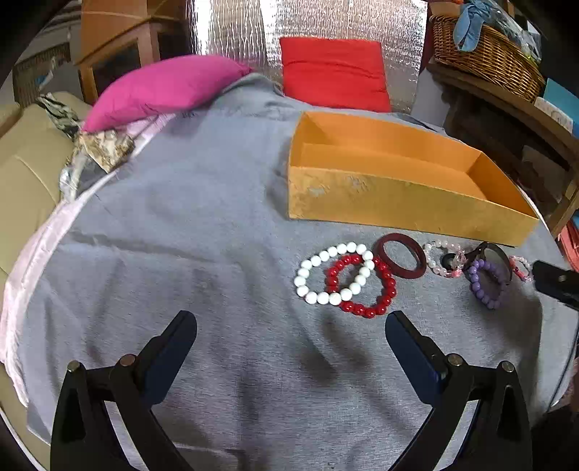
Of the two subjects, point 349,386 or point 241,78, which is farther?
point 241,78

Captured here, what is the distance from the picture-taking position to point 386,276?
0.181m

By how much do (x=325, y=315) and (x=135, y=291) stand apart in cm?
17.9

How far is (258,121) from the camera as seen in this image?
430 millimetres

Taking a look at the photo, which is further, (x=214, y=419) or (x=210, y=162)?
(x=210, y=162)

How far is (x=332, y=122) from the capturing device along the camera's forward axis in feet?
1.030

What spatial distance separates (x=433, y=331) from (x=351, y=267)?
95 mm

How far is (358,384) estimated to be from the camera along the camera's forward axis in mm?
130

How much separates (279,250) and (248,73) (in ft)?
2.021

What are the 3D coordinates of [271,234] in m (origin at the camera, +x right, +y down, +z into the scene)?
(-0.017, -0.014, 0.223)

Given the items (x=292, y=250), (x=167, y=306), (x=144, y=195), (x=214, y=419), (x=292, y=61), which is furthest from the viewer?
(x=292, y=61)

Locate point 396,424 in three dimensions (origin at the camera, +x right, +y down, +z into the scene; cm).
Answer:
(7.6, 12.5, 10.7)

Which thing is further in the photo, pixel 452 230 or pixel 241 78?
pixel 241 78

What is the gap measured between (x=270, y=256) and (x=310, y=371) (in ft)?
0.352

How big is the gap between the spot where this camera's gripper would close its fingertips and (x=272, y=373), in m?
0.054

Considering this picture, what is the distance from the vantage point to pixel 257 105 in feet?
1.478

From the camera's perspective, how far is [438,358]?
2.39 inches

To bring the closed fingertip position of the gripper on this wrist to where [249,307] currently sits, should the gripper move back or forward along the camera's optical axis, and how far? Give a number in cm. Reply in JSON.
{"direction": "forward", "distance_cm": 4.0}

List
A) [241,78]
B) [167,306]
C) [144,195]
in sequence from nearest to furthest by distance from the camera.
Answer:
[167,306] → [144,195] → [241,78]

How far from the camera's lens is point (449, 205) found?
19.0 centimetres

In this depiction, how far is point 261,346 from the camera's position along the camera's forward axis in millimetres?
150

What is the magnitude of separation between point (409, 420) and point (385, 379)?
0.041 m

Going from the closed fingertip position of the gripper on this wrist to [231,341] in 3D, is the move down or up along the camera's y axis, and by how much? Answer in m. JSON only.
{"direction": "down", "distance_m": 0.034}

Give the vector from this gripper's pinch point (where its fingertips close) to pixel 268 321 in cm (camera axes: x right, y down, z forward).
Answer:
(-1.6, 2.1, 3.2)

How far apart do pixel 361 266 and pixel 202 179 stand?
9.51 inches

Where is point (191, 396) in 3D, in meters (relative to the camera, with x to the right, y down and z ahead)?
(-0.071, 0.107, 0.123)

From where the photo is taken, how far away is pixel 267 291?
181 mm
